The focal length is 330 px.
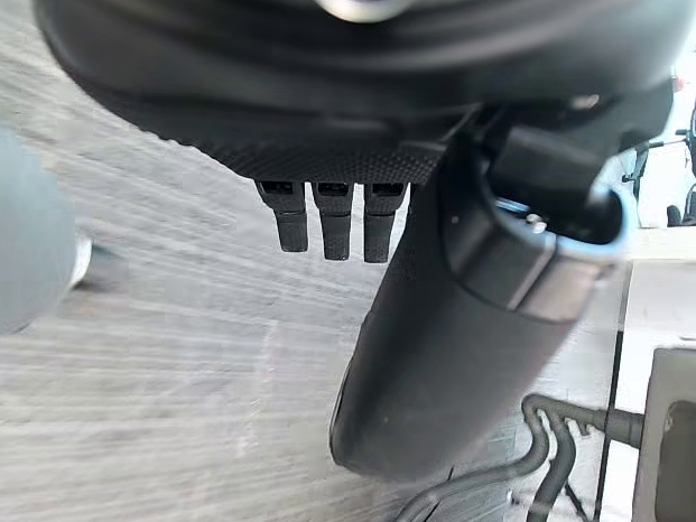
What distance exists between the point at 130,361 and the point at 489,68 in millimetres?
664

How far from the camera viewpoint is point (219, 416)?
2.119ft

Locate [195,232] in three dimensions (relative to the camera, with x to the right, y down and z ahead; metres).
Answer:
(-0.276, -0.051, 0.627)

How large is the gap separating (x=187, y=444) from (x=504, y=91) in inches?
29.08

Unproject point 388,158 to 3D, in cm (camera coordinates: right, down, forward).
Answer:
(0.8, -1.9, 6.3)

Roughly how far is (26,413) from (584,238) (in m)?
0.684

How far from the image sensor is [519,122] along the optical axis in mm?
46

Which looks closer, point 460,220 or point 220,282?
point 460,220

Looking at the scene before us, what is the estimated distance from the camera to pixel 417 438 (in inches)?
2.44

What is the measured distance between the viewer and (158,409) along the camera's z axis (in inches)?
22.86

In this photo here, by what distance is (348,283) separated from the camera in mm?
865

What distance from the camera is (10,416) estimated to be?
1.512 feet

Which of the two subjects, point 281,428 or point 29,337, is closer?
point 29,337

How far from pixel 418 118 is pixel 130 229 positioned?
24.87 inches

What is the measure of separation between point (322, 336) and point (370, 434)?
2.496ft

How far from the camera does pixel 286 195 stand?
0.419ft

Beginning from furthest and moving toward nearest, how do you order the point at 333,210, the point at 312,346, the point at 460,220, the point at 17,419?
1. the point at 312,346
2. the point at 17,419
3. the point at 333,210
4. the point at 460,220

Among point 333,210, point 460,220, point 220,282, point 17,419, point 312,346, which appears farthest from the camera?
point 312,346

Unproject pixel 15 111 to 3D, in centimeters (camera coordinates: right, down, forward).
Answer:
(-45.7, -20.5, 48.0)

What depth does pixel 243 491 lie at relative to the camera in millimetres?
673

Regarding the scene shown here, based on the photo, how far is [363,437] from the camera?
68 millimetres

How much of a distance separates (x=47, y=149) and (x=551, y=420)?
3.706 ft

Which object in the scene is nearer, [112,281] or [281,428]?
[112,281]
